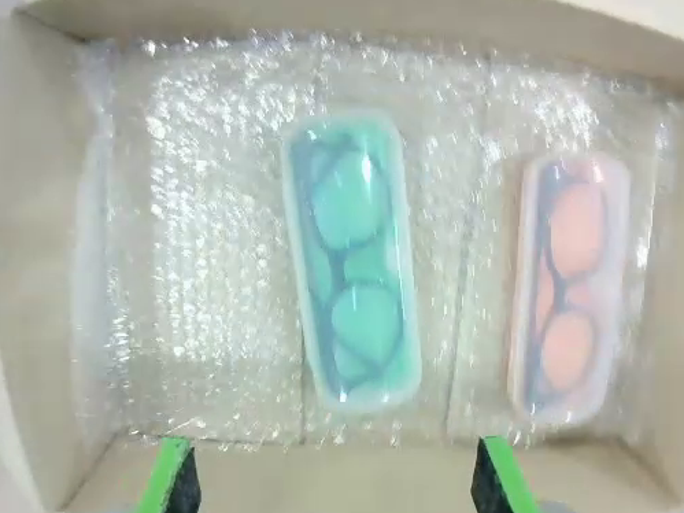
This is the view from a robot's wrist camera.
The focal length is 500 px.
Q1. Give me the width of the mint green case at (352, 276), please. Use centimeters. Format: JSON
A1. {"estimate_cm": 6.3}

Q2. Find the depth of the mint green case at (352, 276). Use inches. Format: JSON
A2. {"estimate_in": 10.1}

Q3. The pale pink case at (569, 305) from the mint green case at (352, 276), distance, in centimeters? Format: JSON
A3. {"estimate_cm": 12.3}

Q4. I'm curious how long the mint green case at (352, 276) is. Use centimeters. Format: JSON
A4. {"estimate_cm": 16.9}

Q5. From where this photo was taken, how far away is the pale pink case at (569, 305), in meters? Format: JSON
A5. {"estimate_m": 0.267}

